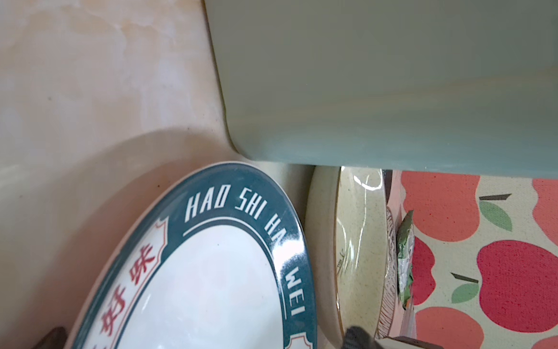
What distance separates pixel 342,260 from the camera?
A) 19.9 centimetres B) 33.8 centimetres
B
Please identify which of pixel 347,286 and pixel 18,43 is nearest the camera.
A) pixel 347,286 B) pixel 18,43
B
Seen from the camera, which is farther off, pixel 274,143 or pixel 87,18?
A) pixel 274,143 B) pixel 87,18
A
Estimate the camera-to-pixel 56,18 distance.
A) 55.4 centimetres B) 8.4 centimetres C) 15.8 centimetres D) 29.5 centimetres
B
